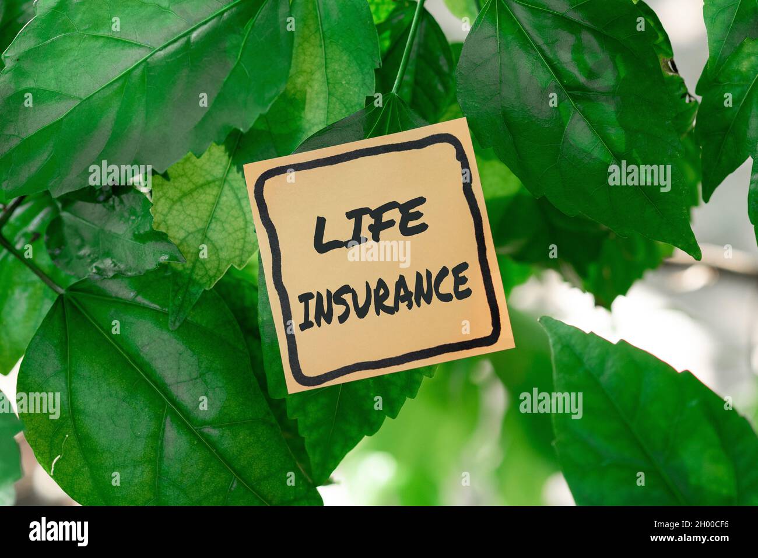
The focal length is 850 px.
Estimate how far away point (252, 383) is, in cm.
29.2
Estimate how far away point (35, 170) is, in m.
0.26
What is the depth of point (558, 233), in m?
0.36
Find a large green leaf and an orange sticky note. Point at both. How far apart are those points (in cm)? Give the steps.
Large green leaf: at (152, 403), depth ≈ 28.7 cm
Orange sticky note: at (379, 257), depth ≈ 28.1 cm
Difference in the image plane ≈ 9.1 cm
Depth difference = 28.7 - 28.1 = 0.6 cm
Straight-line distance = √(difference in the image plane² + depth difference²) = √(9.1² + 0.6²) = 9.1 cm
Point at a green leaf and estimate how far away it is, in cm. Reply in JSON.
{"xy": [358, 397], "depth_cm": 27.5}
